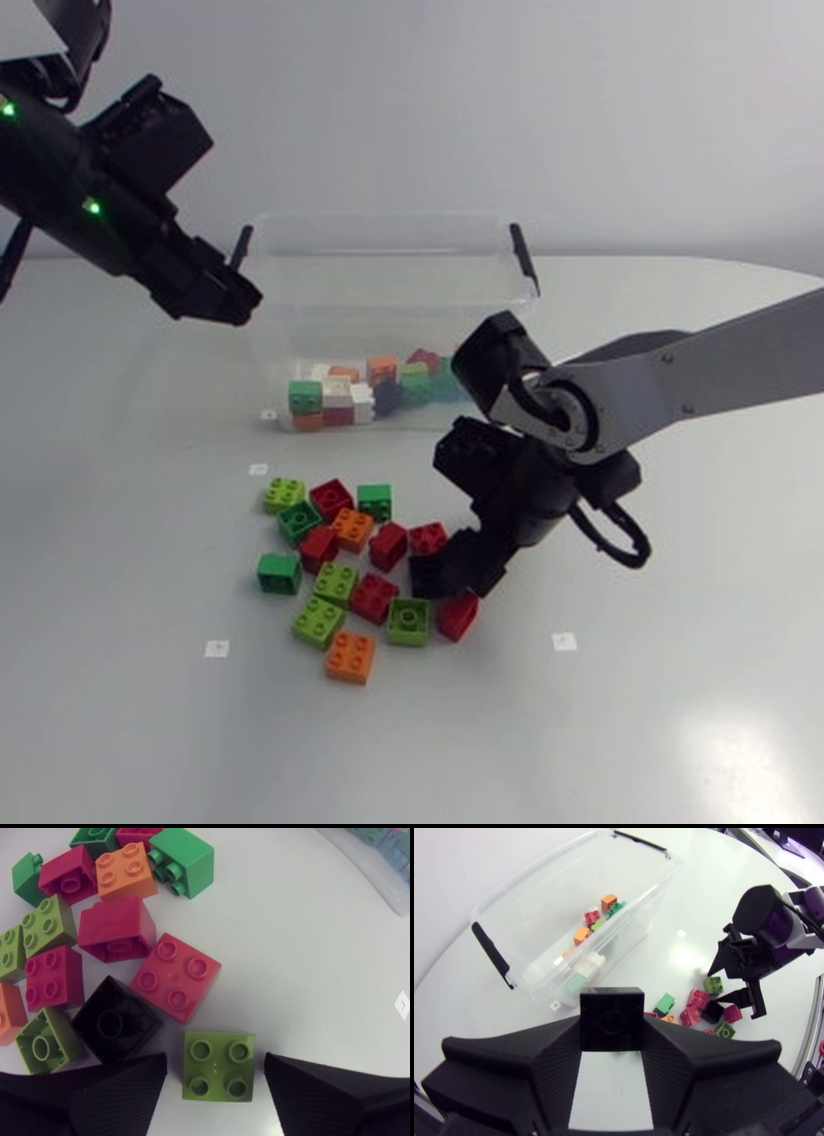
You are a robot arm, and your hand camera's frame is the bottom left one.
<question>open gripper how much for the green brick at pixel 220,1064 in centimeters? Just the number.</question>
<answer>3.1</answer>
